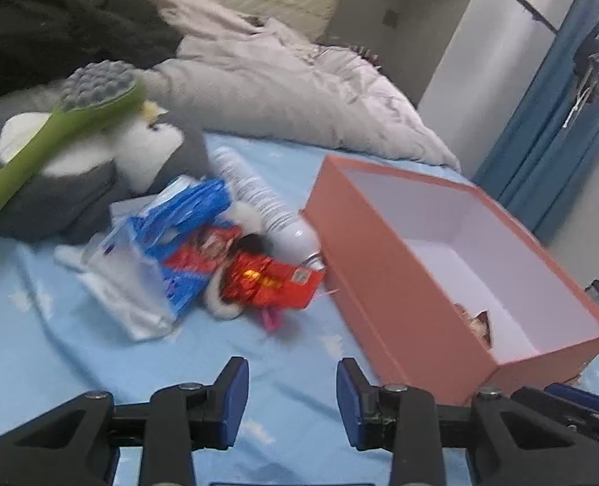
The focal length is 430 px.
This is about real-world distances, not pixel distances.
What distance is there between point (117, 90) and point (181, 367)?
0.29 metres

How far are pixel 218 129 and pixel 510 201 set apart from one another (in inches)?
84.52

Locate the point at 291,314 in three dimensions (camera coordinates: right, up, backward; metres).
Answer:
(-0.008, -0.074, -0.445)

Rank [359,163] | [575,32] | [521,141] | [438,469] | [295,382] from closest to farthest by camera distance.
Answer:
1. [438,469]
2. [295,382]
3. [359,163]
4. [575,32]
5. [521,141]

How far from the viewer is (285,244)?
0.49 m

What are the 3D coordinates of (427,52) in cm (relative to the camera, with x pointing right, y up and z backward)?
(65.2, 98.4, -197.0)

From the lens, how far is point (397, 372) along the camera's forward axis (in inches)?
15.21

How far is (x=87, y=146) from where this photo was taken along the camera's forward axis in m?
0.41

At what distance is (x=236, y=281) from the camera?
16.64 inches

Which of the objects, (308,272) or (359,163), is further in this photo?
(359,163)

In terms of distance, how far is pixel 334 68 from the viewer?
1351 millimetres

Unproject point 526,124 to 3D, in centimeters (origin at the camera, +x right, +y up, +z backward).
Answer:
(137.0, 73.5, -226.2)

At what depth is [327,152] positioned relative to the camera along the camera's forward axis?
2.764ft

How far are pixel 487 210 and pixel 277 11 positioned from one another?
1.66 meters

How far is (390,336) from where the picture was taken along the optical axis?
401 millimetres

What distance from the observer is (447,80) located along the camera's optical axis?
198.3 centimetres

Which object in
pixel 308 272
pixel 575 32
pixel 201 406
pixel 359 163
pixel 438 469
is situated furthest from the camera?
pixel 575 32

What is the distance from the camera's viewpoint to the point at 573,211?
2.15m

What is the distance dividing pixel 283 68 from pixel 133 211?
0.71m

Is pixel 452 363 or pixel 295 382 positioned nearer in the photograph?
pixel 452 363

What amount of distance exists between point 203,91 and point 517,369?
0.63 m

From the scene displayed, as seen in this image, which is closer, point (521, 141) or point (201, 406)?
point (201, 406)

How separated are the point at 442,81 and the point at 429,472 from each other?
2218 millimetres
